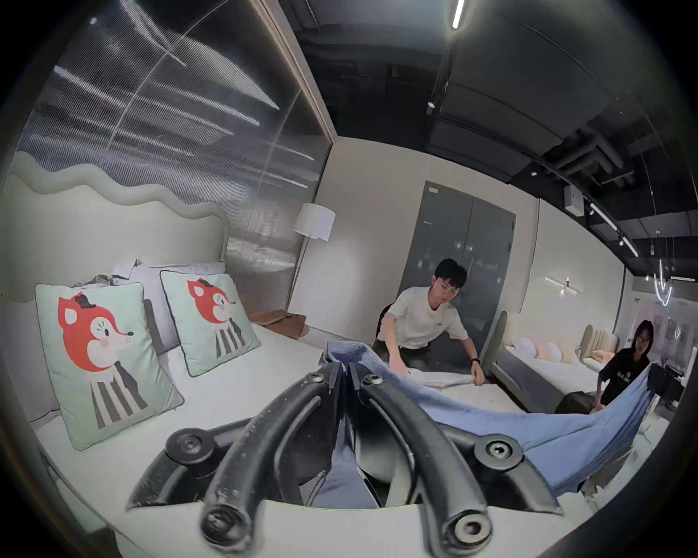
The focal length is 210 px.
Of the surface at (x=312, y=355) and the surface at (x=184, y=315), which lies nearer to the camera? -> The surface at (x=184, y=315)
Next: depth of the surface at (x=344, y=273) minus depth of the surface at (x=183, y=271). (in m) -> 1.81 m
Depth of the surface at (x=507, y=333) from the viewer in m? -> 2.15 m
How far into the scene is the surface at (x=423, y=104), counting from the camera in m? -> 2.31 m
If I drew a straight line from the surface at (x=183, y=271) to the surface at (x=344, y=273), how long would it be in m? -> 1.96 m
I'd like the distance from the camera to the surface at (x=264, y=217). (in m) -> 1.68 m
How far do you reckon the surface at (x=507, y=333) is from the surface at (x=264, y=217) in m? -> 3.15 m
